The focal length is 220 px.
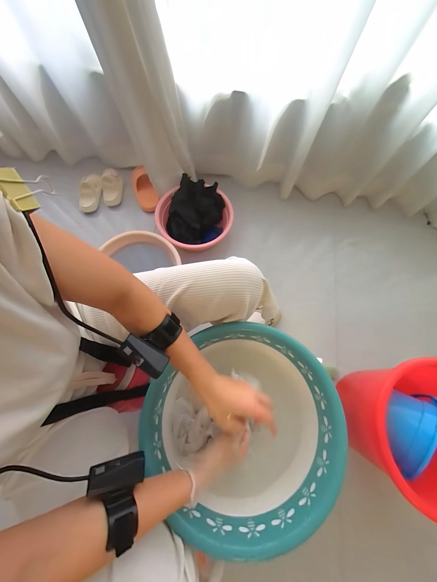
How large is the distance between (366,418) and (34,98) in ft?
4.699

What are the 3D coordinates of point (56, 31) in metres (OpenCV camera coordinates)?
(-0.411, -0.659, 0.554)

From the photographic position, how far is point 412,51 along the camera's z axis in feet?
1.890

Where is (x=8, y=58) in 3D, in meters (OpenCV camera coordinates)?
(-0.642, -0.710, 0.667)

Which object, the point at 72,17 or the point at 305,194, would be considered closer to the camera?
the point at 72,17

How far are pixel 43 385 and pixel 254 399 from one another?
0.282m

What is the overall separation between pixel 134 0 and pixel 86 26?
0.129 metres

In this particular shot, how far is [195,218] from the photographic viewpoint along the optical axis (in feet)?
2.763

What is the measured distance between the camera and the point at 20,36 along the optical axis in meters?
0.613

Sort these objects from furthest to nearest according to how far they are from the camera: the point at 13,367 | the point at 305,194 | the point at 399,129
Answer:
1. the point at 305,194
2. the point at 399,129
3. the point at 13,367

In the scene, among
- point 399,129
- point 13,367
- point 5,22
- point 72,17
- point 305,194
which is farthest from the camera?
point 305,194

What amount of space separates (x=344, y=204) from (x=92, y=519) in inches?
50.52

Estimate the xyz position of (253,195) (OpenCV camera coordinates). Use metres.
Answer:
(0.167, -0.460, 1.048)

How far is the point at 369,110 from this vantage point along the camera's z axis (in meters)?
0.726

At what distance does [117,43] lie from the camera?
21.31 inches

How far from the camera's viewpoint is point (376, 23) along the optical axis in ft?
1.779

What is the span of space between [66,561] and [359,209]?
1.359 m

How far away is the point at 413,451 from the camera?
0.503 metres

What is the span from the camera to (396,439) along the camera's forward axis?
0.531 meters

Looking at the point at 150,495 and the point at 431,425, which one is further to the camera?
the point at 431,425

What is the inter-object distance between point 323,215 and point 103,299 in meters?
1.152

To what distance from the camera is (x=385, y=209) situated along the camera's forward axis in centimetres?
102.4

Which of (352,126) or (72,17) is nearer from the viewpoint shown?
(72,17)
